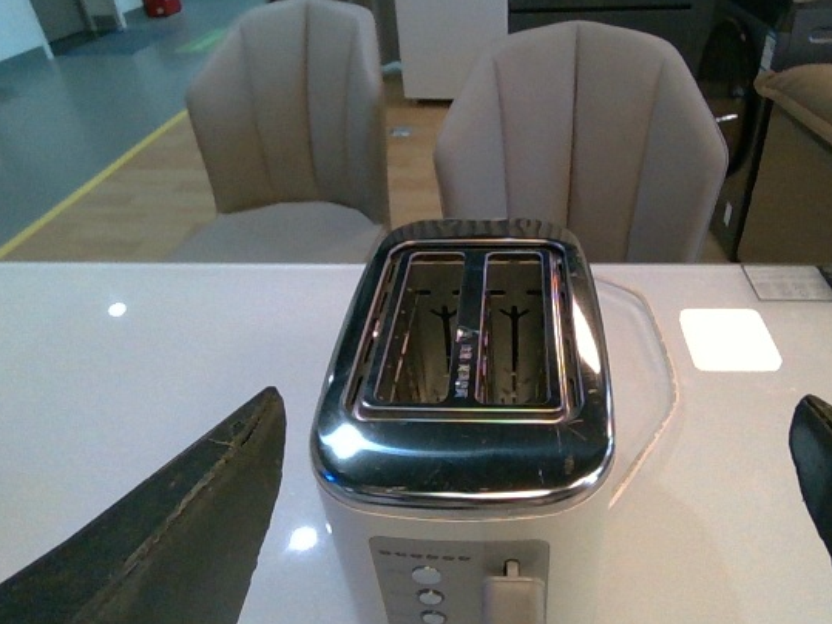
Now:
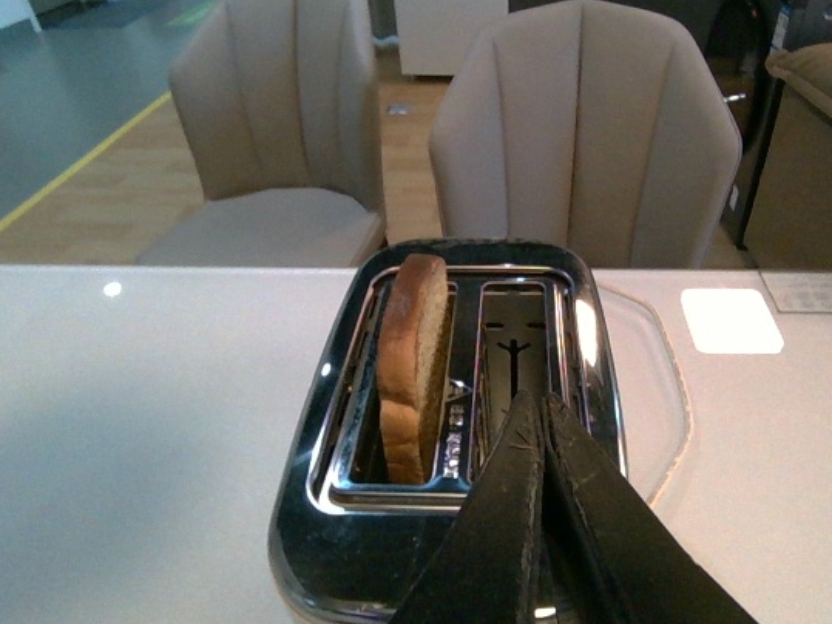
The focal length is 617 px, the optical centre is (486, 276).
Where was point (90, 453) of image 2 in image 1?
[126, 424]
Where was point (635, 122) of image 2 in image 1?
[627, 135]
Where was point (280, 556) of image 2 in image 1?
[319, 454]
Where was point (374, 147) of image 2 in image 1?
[380, 162]
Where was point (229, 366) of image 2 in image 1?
[251, 350]
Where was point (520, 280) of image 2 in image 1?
[520, 251]
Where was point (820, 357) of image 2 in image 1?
[797, 339]
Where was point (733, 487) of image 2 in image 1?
[715, 449]
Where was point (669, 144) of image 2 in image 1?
[660, 155]
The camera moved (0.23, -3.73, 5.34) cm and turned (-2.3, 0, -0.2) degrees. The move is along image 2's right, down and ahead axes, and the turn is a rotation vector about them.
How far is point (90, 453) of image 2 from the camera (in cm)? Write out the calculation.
In image 1: (126, 424)
Lens distortion: small
Corrected for the turn = (126, 424) rotated by (2.3, 0, 0.2) degrees = (129, 397)
Parallax in y = 397 - 453 = -56 px
Pixels from centre = 397 - 276 = 121 px
Depth = (focal length * move down - pixels from centre * move ahead) / parallax = (617 * (-3.73) - 121 * 5.34) / (-56) = (-2301.41 - 646.14) / (-56) = -2947.55 / (-56) = 52.6 cm
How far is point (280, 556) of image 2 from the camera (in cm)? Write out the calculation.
In image 1: (319, 454)
Lens distortion: small
Corrected for the turn = (319, 454) rotated by (2.3, 0, 0.2) degrees = (320, 427)
Parallax in y = 427 - 556 = -129 px
Pixels from centre = 427 - 276 = 151 px
Depth = (focal length * move down - pixels from centre * move ahead) / parallax = (617 * (-3.73) - 151 * 5.34) / (-129) = (-2301.41 - 806.34) / (-129) = -3107.75 / (-129) = 24.1 cm
